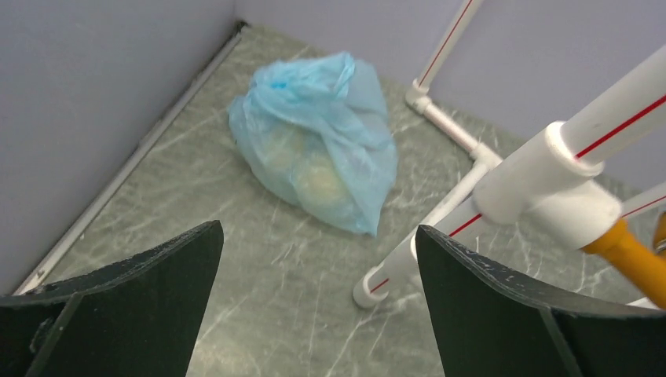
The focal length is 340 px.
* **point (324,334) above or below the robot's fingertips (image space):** below
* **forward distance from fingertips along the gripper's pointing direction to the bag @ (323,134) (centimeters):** 21.4
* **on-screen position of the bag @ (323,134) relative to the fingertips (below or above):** above
